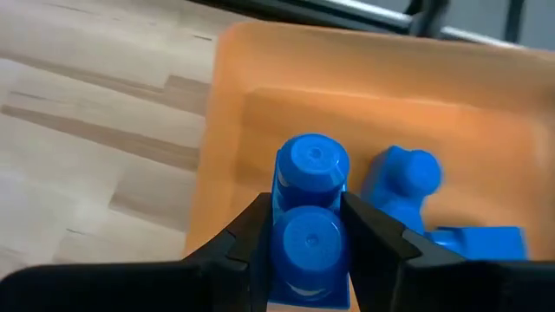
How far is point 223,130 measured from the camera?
0.715 ft

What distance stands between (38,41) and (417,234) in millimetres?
315

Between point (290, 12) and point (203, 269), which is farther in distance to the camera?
point (290, 12)

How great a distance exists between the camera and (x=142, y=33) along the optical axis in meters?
0.24

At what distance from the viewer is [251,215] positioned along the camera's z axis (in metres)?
0.08

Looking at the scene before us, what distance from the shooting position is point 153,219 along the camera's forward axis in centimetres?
20.8

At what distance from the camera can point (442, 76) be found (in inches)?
7.83

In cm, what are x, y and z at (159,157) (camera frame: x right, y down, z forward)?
(-9.6, 0.1, 21.8)

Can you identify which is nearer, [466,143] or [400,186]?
[400,186]

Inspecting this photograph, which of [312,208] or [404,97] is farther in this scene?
[404,97]

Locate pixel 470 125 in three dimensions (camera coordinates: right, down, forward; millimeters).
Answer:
(154, -26, 230)

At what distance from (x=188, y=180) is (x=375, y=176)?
0.14m

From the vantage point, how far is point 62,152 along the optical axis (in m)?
0.22

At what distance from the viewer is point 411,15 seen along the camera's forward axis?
0.24m

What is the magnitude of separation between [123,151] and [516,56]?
28.0cm

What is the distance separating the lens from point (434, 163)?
168 mm

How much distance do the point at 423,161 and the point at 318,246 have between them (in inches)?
4.55

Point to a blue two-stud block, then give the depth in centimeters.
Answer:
(310, 227), 8.3 centimeters
